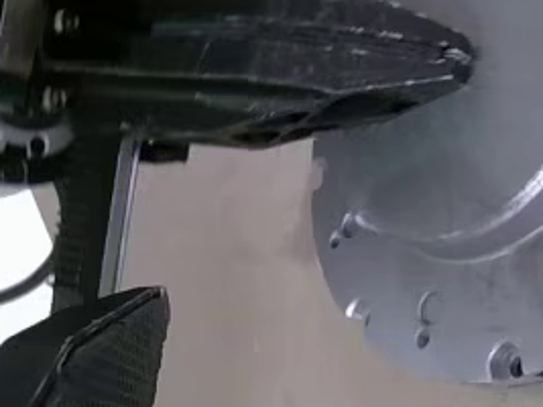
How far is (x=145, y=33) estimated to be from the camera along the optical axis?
5.20 inches

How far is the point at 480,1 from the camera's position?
129mm

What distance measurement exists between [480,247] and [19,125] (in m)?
0.076

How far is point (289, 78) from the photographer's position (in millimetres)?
125

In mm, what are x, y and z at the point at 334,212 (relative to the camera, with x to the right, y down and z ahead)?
(12, 2, 151)

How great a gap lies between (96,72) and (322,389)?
9.4 centimetres

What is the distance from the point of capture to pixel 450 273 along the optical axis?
4.92 inches

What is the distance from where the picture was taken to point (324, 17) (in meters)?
0.125

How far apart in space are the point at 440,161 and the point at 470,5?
0.027 metres

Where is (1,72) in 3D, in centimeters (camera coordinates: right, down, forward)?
(-4.0, -1.9, 12.6)

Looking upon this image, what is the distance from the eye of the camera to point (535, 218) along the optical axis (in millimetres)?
112

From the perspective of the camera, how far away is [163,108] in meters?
0.134

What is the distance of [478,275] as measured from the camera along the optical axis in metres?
0.120

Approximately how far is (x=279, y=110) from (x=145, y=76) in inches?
0.86

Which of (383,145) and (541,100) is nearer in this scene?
(541,100)

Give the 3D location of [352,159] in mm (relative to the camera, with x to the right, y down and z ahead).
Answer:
(15, -8, 148)

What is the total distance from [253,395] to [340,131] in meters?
0.088

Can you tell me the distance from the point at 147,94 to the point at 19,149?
1.04 inches

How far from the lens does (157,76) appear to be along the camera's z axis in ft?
0.425
